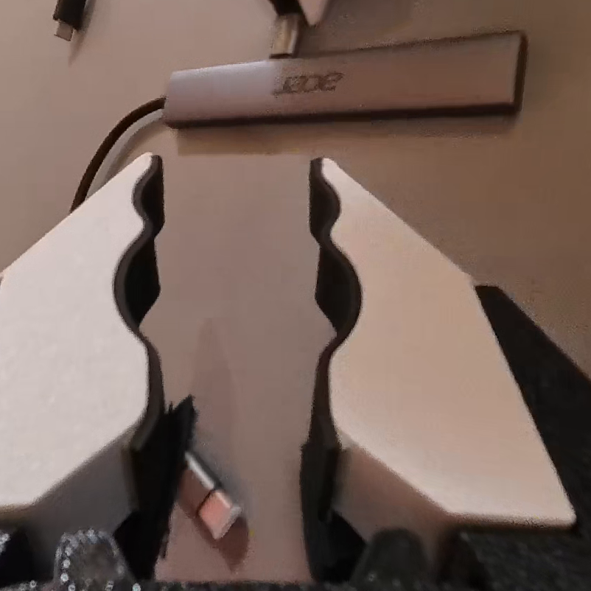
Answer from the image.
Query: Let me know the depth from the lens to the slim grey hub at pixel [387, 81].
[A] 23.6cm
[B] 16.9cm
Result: [B]
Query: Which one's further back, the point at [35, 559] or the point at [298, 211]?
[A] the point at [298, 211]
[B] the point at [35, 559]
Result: [A]
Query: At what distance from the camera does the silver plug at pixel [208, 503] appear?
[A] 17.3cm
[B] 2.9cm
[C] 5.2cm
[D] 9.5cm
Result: [A]
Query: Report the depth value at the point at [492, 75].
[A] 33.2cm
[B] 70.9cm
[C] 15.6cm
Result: [C]
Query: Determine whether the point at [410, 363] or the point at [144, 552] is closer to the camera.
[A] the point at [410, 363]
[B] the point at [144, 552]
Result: [A]
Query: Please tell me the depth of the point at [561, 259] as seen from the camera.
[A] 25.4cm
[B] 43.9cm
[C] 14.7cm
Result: [C]
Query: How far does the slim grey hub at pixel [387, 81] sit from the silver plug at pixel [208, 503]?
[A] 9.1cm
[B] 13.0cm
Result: [B]
